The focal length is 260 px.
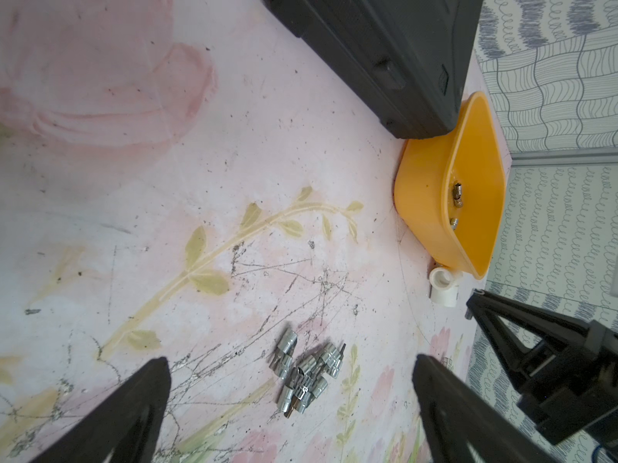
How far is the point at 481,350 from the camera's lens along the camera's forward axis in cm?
76.6

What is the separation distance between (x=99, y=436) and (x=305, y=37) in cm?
23.1

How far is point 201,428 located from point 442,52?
0.340 m

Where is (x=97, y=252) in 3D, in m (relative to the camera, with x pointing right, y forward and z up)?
(-0.111, 0.128, -0.010)

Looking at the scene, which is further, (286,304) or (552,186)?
(552,186)

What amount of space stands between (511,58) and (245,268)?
609mm

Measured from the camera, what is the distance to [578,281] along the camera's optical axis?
0.670 meters

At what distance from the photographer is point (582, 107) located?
22.53 inches

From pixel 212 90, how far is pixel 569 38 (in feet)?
1.936

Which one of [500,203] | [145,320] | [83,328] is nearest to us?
[83,328]

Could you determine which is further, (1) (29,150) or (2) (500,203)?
(2) (500,203)

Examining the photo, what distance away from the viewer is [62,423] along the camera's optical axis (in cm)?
12.8

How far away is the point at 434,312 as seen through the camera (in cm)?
48.4

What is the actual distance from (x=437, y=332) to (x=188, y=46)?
546 millimetres

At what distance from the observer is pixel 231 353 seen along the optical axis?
0.195 metres

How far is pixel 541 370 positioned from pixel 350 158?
23.1 cm

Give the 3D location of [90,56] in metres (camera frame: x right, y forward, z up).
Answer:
(-0.105, 0.116, 0.079)

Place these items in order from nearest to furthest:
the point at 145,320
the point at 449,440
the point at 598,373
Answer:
the point at 449,440 < the point at 145,320 < the point at 598,373

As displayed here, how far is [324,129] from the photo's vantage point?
232 millimetres

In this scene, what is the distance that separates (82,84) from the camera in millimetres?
116

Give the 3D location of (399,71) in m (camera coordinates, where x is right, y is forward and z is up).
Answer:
(0.069, 0.204, 0.115)

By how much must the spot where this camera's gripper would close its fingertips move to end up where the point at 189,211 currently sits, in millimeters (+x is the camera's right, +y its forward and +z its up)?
(-69, 63, 60)

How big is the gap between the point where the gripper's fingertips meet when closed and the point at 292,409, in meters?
0.181

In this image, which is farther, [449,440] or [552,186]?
[552,186]

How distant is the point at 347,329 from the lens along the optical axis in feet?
0.979

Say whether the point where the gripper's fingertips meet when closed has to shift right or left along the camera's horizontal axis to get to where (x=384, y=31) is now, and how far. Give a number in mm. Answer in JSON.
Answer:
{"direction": "right", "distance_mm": 57}

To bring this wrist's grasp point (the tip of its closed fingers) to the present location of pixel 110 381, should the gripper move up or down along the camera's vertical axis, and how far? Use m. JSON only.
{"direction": "down", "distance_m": 0.031}
